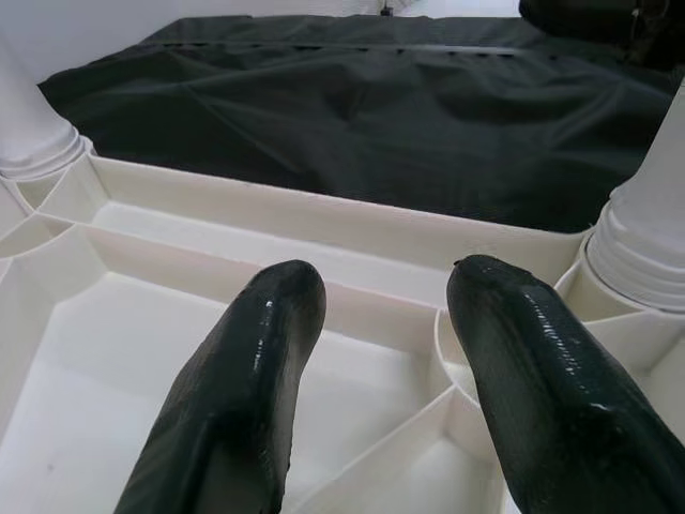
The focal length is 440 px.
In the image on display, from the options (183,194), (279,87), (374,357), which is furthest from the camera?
(279,87)

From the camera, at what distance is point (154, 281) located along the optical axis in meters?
0.22

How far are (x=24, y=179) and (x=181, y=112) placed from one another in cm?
14.6

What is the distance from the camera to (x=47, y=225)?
0.760 feet

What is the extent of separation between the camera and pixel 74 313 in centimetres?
21.2

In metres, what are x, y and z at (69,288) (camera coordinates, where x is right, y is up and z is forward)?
(-0.141, -0.016, 0.220)

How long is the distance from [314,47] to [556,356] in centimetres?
48.5

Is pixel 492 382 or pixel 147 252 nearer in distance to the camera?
pixel 492 382

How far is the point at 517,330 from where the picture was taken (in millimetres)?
68

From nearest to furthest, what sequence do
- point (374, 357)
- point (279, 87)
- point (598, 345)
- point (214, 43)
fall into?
1. point (598, 345)
2. point (374, 357)
3. point (279, 87)
4. point (214, 43)

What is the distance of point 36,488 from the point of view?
5.97 inches

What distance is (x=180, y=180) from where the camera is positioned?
0.24 metres

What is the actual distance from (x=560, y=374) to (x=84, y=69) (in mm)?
538

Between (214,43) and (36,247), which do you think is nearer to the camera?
(36,247)

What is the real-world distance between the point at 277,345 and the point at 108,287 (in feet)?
0.63

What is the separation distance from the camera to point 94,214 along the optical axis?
0.26 m

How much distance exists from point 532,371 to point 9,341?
0.713 ft

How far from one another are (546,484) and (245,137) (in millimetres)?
315

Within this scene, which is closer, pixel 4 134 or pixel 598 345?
pixel 598 345

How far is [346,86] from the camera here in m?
0.39

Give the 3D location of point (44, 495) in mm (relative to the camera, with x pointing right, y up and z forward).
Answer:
(-103, -81, 149)

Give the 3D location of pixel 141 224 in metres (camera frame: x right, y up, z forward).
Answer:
(-0.119, 0.019, 0.254)

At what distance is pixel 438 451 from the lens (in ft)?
0.47
